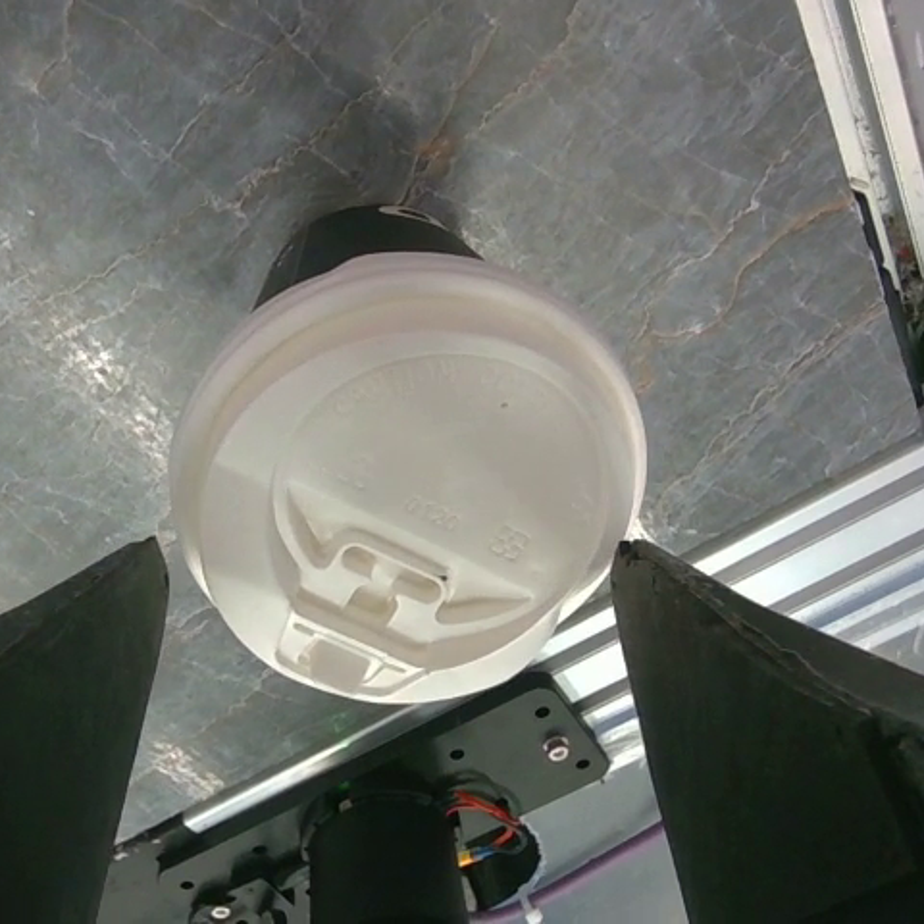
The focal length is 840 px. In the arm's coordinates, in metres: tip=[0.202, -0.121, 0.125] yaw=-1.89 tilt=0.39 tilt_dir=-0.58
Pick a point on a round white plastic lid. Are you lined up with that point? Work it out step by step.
Round white plastic lid: at (409, 461)
Spot straight below the gripper: (386, 553)
Gap right in the image ~ 0.004 m
Gap up in the image ~ 0.019 m
Image right, in the arm's axes = (cos(yaw), sin(yaw)) = (cos(-1.89), sin(-1.89)) = (-0.314, -0.949)
Image up, in the arm's axes = (-sin(yaw), cos(yaw)) = (0.949, -0.314)
Move = gap right * image right + gap up * image up = 0.004 * (-0.314, -0.949) + 0.019 * (0.949, -0.314) = (0.017, -0.010) m
Goal = tip + move = (0.202, -0.121) + (0.017, -0.010) = (0.219, -0.131) m
Distance to move = sqrt(0.017**2 + (-0.010)**2) = 0.01972 m
Lined up (within 0.02 m)? 0.01972 < 0.02, so yes
